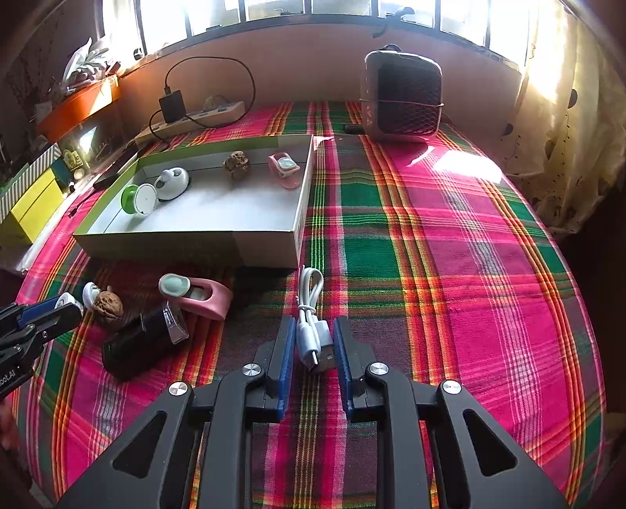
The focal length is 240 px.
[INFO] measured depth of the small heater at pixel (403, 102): 0.236 m.
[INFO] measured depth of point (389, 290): 0.149 m.
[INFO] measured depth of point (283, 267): 0.162 m.
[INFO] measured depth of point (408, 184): 0.224 m.
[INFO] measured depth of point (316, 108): 0.406 m.
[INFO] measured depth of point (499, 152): 0.461 m.
